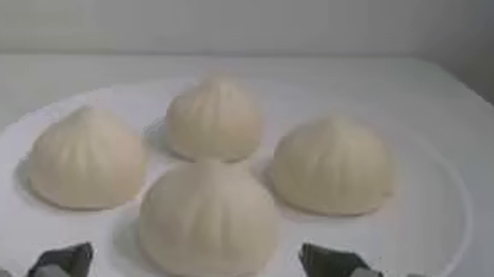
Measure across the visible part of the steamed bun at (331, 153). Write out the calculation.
True size ≈ 6.1 cm
Opposite edges: (331, 118), (331, 214)
Apparent size = 214 - 118 = 96 px
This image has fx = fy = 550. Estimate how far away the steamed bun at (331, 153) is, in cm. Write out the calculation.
Depth = focal length × true size / apparent size = 550 × 6.1 / 96 = 34.9 cm
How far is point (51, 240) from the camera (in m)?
0.320
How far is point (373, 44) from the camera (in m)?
0.658
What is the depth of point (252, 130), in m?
0.406
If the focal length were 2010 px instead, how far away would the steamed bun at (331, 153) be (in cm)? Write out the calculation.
Depth = focal length × true size / apparent size = 2010 × 6.1 / 96 = 127.7 cm
